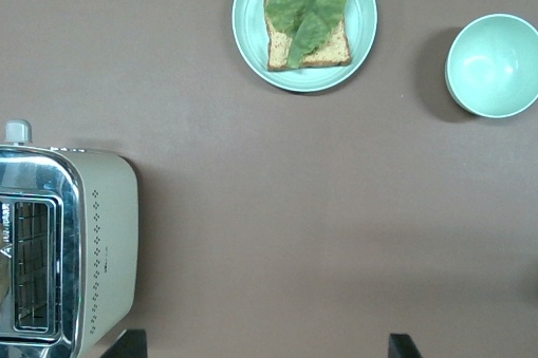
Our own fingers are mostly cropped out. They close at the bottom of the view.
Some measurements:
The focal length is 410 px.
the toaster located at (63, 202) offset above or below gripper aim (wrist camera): 3.7 centimetres up
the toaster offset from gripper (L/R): 23.4 centimetres left
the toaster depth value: 43.1 centimetres
